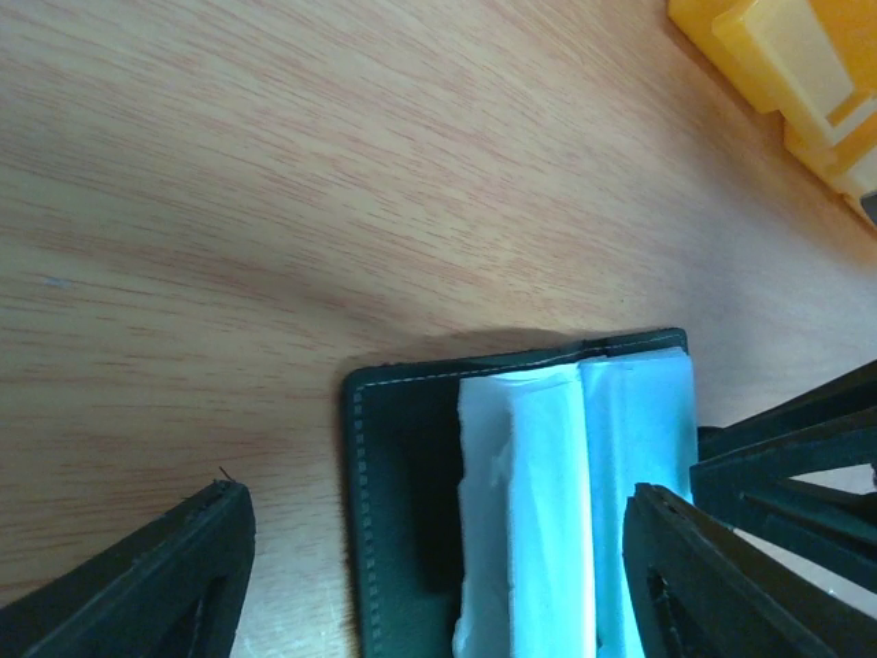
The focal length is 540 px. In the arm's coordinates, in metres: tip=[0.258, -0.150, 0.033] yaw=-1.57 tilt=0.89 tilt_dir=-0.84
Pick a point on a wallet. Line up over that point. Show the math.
Wallet: at (403, 453)
Where the gripper would land: (437, 515)
Gap right in the image ≈ 0.012 m, ignoring height (the point only appears left of the landing spot because of the viewpoint)
Gap up in the image ≈ 0.007 m
Image right, in the arm's axes = (cos(yaw), sin(yaw)) = (cos(-1.57), sin(-1.57)) = (0.001, -1.000)
Image up, in the arm's axes = (-sin(yaw), cos(yaw)) = (1.000, 0.001)
Move = gap right * image right + gap up * image up = 0.012 * (0.001, -1.000) + 0.007 * (1.000, 0.001) = (0.007, -0.012) m
Goal = tip + move = (0.258, -0.150) + (0.007, -0.012) = (0.265, -0.162) m
Length of the move = sqrt(0.007^2 + (-0.012)^2) = 0.014 m
Already lined up (within 0.02 m)? 0.014 < 0.02, so yes
